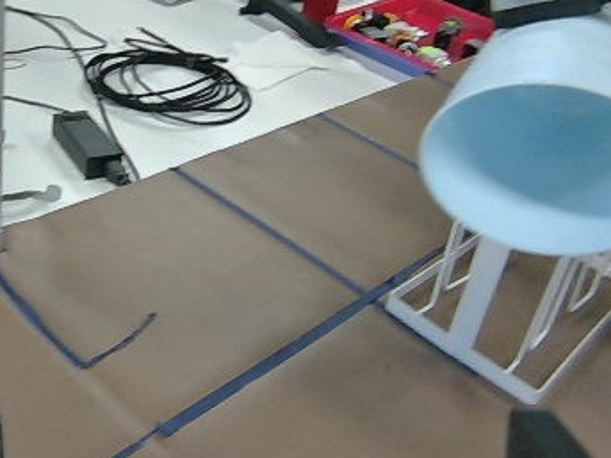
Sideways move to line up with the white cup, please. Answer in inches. right 6.2 inches
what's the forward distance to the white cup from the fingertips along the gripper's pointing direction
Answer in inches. approx. 9.0 inches
